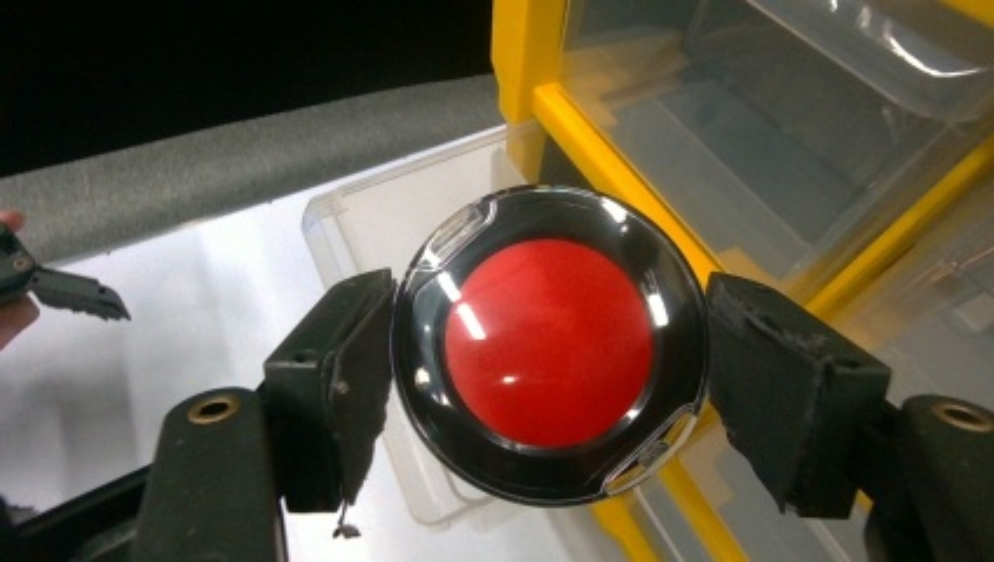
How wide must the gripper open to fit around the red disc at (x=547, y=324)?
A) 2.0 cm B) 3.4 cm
B)

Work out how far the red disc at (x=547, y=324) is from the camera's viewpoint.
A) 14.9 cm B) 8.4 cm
B)

